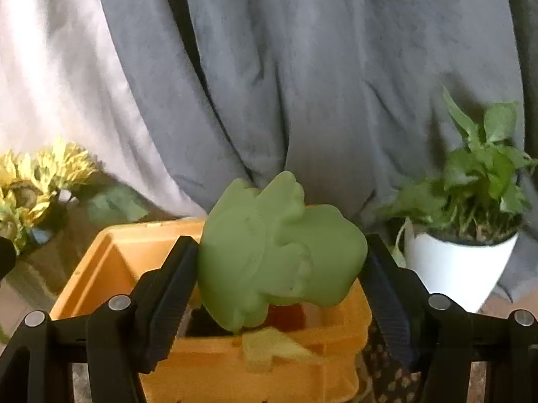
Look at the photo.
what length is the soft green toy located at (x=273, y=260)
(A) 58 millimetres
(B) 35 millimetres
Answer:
(A) 58 millimetres
